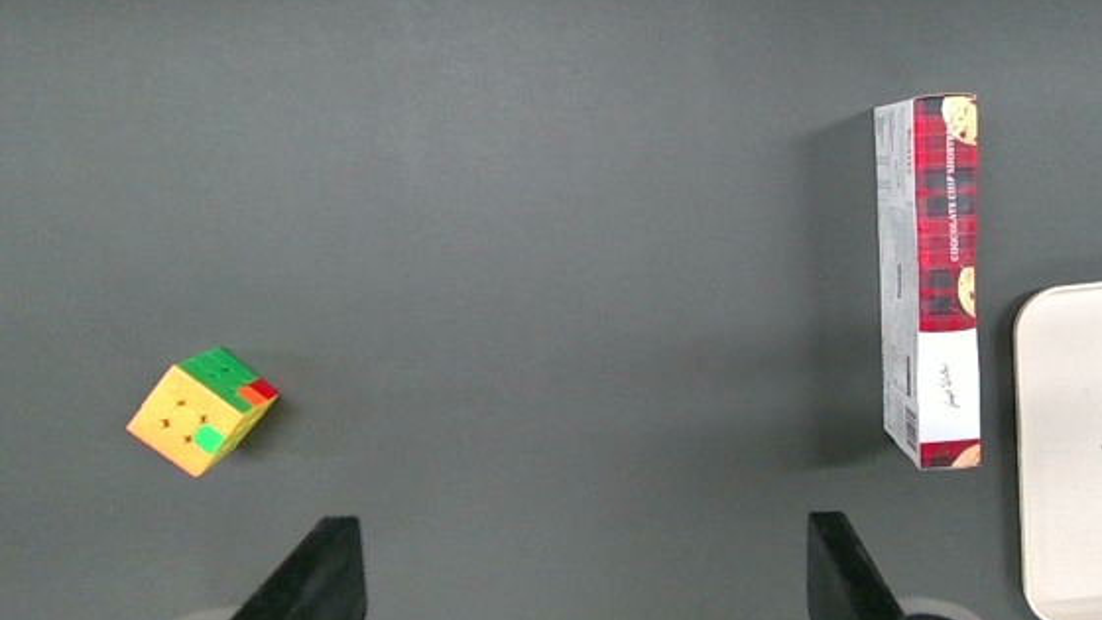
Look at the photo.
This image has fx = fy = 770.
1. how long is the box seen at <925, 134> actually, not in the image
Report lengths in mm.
230 mm
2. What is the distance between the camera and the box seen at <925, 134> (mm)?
456 mm
